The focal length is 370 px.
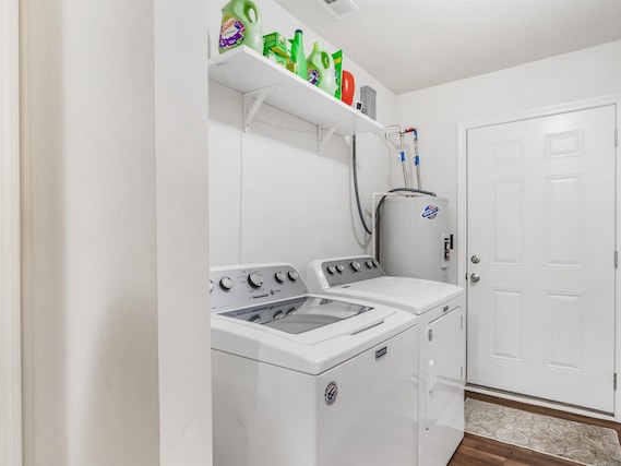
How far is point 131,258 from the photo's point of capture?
70cm

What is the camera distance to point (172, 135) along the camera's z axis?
67 centimetres

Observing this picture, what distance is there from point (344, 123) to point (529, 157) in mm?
1453

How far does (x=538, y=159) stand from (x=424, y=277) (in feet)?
3.86

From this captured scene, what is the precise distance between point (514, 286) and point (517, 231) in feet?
1.31

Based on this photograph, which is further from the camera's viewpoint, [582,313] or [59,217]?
[582,313]

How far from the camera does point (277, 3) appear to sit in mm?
1968

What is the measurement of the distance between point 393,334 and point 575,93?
2.32 m

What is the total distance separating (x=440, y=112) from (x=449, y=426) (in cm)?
229

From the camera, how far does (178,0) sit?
68 centimetres

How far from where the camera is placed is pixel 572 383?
2552mm

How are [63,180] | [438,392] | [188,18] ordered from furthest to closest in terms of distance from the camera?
[438,392], [63,180], [188,18]

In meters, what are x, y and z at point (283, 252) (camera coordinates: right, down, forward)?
(-0.15, 0.11, 2.06)

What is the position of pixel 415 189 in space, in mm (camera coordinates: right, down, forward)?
(841, -350, 3007)

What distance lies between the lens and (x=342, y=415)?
1.04 m

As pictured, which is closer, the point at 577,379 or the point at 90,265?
the point at 90,265

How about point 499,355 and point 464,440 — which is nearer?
point 464,440

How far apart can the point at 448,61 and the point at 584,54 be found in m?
0.86

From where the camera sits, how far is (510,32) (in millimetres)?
2257

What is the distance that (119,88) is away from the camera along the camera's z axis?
0.71m

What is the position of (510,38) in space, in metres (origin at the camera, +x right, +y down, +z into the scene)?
(1.24, -1.21, 2.33)

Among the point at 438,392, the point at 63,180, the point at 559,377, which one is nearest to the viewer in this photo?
the point at 63,180

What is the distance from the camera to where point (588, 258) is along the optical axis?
98.7 inches
